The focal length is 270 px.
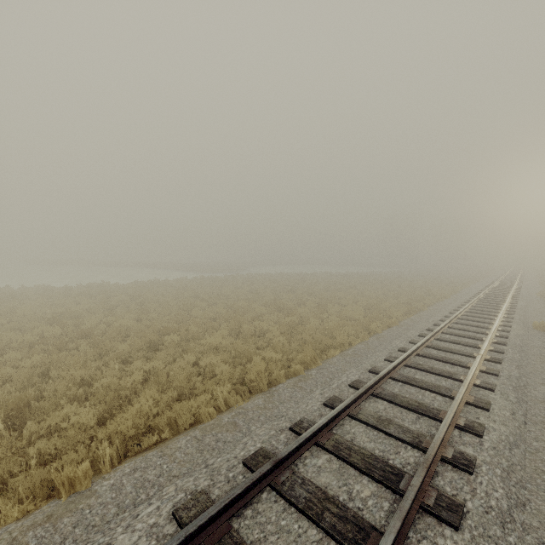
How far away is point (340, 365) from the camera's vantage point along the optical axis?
7.89 m

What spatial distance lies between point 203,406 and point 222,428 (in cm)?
118

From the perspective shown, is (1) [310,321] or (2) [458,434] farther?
(1) [310,321]

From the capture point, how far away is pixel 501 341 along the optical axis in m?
9.63

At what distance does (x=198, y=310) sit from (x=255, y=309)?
3.32m

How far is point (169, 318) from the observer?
13430 millimetres

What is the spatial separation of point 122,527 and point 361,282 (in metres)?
29.1

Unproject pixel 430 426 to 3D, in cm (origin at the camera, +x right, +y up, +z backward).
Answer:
(289, -281, -498)

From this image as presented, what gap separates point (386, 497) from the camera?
11.5 ft

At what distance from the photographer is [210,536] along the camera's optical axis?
2.93m

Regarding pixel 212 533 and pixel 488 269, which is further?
pixel 488 269

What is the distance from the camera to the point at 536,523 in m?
3.37

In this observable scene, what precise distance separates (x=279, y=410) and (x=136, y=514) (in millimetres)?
2948

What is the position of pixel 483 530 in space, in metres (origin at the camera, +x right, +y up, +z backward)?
(2.42, -2.97, -3.13)

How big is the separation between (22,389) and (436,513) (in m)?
9.20

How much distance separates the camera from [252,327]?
40.5 ft

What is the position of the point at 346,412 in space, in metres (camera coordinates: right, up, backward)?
(1.41, -2.68, -5.21)

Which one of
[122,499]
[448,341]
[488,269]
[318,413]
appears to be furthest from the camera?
[488,269]

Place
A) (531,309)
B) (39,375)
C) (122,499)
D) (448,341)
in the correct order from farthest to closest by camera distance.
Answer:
(531,309)
(448,341)
(39,375)
(122,499)

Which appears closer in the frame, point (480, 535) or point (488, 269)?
point (480, 535)

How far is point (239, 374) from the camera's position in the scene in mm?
7832

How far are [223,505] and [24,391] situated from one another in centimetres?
650
